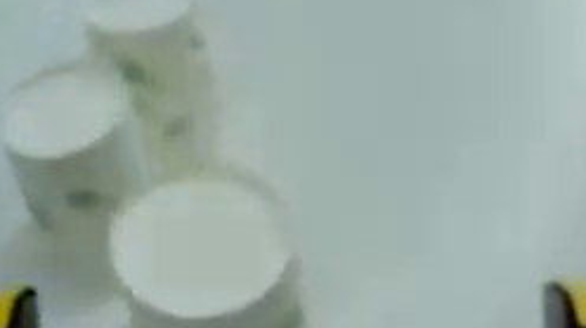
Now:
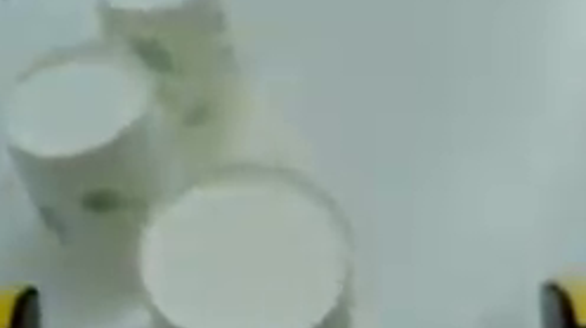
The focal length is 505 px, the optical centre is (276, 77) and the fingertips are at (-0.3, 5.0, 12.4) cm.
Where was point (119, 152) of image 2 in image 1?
[104, 157]
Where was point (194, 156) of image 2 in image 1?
[172, 163]
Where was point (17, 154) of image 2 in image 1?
[14, 157]
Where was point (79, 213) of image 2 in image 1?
[65, 210]
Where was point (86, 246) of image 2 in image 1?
[73, 240]
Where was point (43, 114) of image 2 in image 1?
[38, 120]
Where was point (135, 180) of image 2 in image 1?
[116, 182]
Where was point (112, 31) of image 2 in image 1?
[99, 52]
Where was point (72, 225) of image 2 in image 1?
[60, 221]
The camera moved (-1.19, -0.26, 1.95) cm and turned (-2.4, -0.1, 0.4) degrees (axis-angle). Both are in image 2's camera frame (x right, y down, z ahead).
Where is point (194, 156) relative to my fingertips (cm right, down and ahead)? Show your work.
Same point in image 1: (172, 163)
Lens distortion: too large to triangulate
Estimated depth ~ 23.5 cm
Right of the camera = (x - centre x) * depth / focal length = (194 - 276) * 23.5 / 505 = -3.8 cm
Down from the camera = (y - centre y) * depth / focal length = (156 - 77) * 23.5 / 505 = 3.7 cm
From the fingertips = (right, down, depth) - fingertips = (-3.8, 3.7, 23.5) - (-0.3, 5.0, 12.4) = (-3.5, -1.3, 11.1) cm
If I closed now, would that point be between the fingertips? no
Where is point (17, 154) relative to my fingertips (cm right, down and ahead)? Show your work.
Same point in image 1: (14, 157)
Lens distortion: too large to triangulate
Estimated depth ~ 14.1 cm
Right of the camera ~ -8.1 cm
Down from the camera ~ 2.4 cm
From the fingertips = (right, down, depth) - fingertips = (-8.1, 2.4, 14.1) - (-0.3, 5.0, 12.4) = (-7.8, -2.6, 1.7) cm
If I closed now, would that point be between the fingertips? no
